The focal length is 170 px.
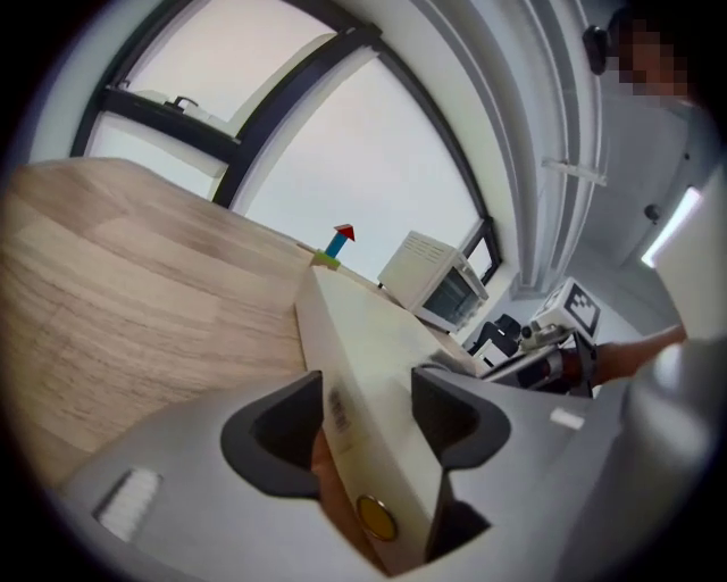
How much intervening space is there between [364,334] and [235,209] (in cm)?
86.2

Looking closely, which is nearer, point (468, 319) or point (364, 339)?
point (364, 339)

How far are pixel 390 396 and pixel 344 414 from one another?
0.030m

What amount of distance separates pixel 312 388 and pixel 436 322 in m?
0.626

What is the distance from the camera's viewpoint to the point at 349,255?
100.7 cm

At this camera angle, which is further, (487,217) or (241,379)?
(487,217)

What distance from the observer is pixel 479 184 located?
1.091m

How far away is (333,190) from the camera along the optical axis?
77.8cm

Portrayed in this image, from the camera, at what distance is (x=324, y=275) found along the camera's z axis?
0.171 meters

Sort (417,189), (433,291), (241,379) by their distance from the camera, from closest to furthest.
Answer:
(241,379) < (433,291) < (417,189)

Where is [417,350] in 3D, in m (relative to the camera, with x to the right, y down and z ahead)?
(0.049, 0.059, 0.153)

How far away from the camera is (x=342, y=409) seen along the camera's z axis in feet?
0.303

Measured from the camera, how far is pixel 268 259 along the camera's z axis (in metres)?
0.286

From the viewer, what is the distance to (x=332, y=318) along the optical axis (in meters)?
0.123

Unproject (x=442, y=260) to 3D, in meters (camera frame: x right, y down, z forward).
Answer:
(0.236, -0.087, 0.500)

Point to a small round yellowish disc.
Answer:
(374, 517)

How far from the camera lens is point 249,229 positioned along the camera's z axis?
34.7 centimetres

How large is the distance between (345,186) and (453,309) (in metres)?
0.774
